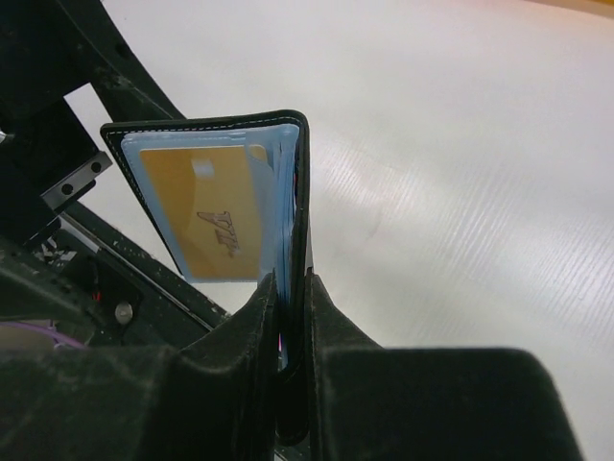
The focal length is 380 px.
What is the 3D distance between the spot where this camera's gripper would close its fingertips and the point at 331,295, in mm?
255

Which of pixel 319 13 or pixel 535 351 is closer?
pixel 535 351

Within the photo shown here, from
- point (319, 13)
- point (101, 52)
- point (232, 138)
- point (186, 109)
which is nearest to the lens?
point (232, 138)

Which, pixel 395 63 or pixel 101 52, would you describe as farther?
pixel 395 63

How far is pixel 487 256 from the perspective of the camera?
0.346m

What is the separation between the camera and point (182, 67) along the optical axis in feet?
1.663

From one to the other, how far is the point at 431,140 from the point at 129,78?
28.7 centimetres

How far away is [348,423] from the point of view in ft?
0.110

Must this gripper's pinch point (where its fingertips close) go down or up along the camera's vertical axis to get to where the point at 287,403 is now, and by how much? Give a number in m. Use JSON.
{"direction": "down", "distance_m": 0.032}

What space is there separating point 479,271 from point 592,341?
0.337ft

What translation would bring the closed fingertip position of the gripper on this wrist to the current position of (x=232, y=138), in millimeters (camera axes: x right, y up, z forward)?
(-25, 57, 1)

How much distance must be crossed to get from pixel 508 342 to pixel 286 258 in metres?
0.291

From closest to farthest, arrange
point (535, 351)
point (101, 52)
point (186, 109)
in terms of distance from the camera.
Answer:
point (101, 52)
point (535, 351)
point (186, 109)

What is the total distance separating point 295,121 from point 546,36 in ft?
1.091

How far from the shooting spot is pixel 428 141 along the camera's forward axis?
376 mm

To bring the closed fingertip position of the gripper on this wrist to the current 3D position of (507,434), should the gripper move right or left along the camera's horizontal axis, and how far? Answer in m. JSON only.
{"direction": "right", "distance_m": 0.022}

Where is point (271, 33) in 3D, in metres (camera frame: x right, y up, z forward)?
(-0.047, 0.244, 0.459)

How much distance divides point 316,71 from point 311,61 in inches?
0.56

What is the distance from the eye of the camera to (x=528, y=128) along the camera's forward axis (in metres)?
0.344

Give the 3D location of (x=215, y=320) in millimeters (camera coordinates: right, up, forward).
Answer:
(-113, -105, 451)

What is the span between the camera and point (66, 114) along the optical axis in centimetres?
19.7

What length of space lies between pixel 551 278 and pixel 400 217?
5.59 inches

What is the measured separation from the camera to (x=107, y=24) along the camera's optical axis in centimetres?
17.7

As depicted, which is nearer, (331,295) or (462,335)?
(462,335)

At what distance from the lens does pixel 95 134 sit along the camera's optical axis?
556mm

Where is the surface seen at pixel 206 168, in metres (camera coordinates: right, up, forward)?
(-0.044, 0.027, 0.161)

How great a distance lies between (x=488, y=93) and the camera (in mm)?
359
